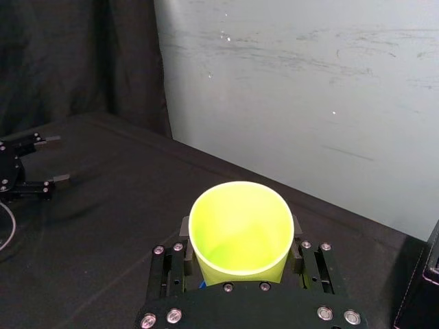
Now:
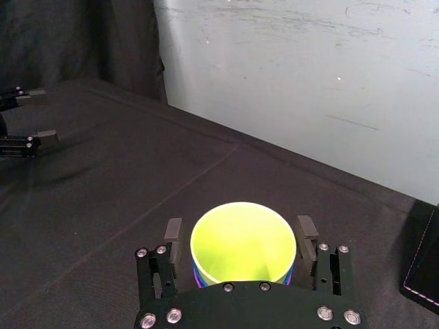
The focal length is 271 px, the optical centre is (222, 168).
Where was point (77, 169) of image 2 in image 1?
[87, 206]
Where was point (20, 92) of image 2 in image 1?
[38, 139]
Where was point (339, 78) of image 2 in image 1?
[334, 112]
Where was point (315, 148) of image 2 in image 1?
[314, 177]
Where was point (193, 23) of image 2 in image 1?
[196, 59]
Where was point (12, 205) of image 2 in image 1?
[27, 243]
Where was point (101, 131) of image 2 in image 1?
[109, 167]
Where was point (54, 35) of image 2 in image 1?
[66, 75]
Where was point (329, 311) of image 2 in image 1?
on the gripper
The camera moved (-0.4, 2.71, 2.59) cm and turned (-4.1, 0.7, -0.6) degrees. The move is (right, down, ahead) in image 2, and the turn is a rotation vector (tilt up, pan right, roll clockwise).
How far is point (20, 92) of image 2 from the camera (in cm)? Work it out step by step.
Match in image 1: (38, 139)
Lens distortion: small
Without the rotation = (38, 139) rotated by (4.1, -0.7, 0.6) degrees = (32, 117)
Shift in y = 117 - 92 = 25 px
Pixels from centre = 117 - 168 = -51 px
Depth = (focal length * move down - pixels from centre * move ahead) / shift = (271 * 2.71 - (-51) * 2.59) / 25 = (734.41 - (-132.09)) / 25 = 866.5 / 25 = 34.7 cm
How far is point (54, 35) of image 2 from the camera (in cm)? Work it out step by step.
Match in image 1: (66, 75)
Lens distortion: small
Without the rotation = (66, 75) rotated by (4.1, -0.7, 0.6) degrees = (58, 50)
Shift in y = 50 - 35 = 15 px
Pixels from centre = 50 - 168 = -118 px
Depth = (focal length * move down - pixels from centre * move ahead) / shift = (271 * 2.71 - (-118) * 2.59) / 15 = (734.41 - (-305.62)) / 15 = 1040.03 / 15 = 69.3 cm
